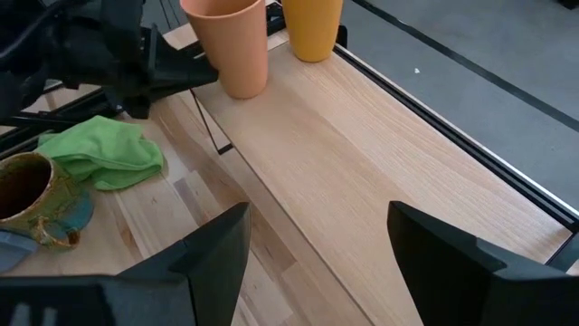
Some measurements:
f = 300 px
- A speaker who always confuses left and right asks for 'the left one' of the tan cup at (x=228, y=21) and the handle in this picture. Which do they actually want, the tan cup or the handle?
= the tan cup
- Seen from the camera, in which direction would pushing the brown mug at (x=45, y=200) sideways first bring it nearer to the tan cup: left or right?
= right
- Measured horizontally, which side edge of the photo is a longer distance from the handle: right or left?
= right
- In image coordinates where y increases downward, which object has the smaller y value: the tan cup or the handle?
= the tan cup
- On a round trip from its current spot to the brown mug and back, does the gripper's outbound leg head left in the camera view?
= yes
